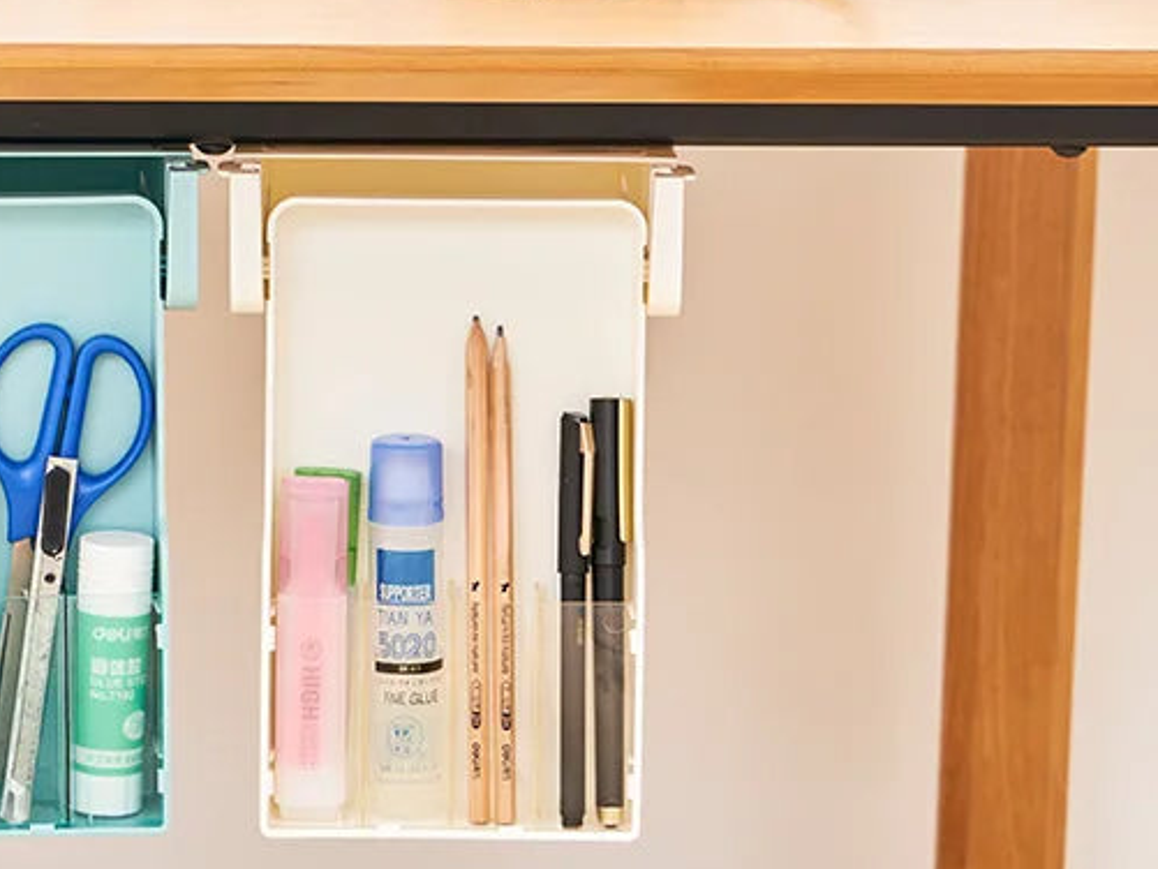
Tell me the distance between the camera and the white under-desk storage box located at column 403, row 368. 1.38 m
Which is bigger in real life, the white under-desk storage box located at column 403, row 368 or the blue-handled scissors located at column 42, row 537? the white under-desk storage box
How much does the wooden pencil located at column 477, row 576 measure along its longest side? 0.18 m
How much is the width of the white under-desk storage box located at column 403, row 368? 0.13 m
